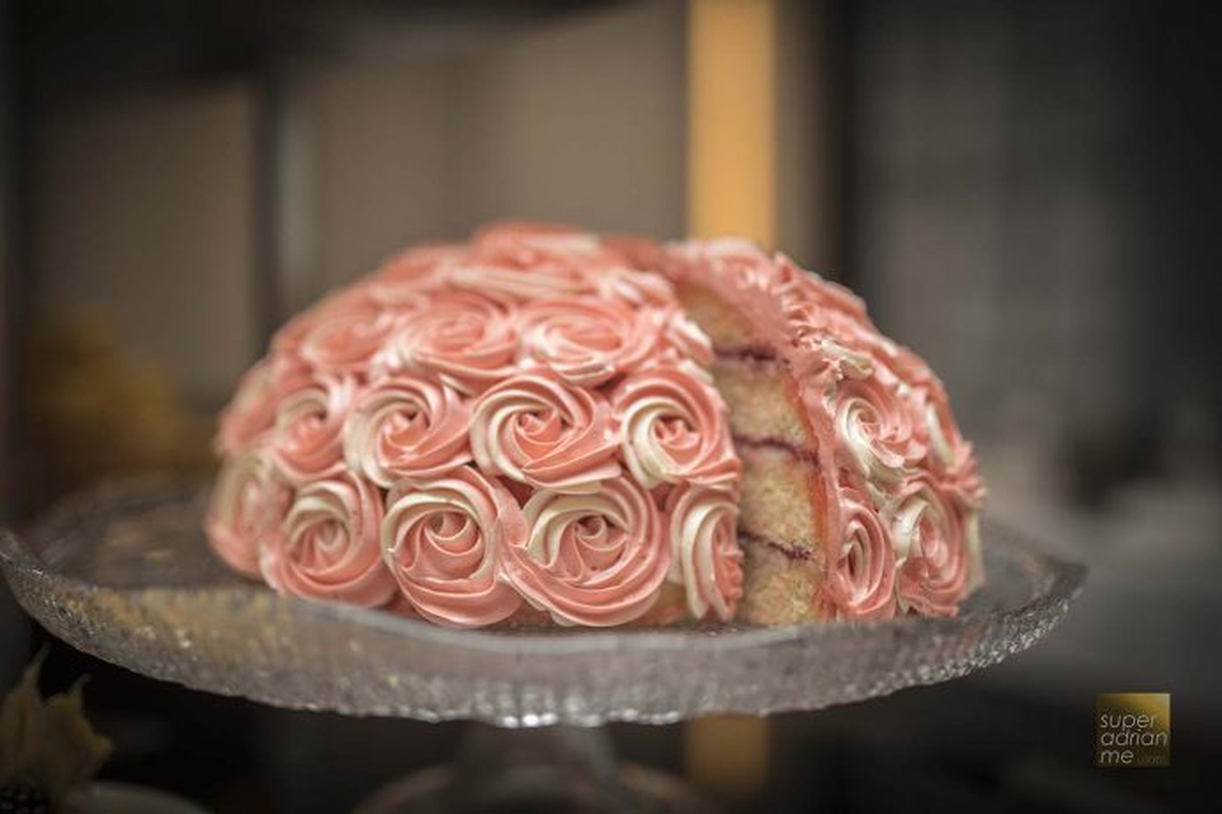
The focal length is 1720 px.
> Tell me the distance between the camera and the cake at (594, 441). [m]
0.511 m
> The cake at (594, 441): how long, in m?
0.230 m
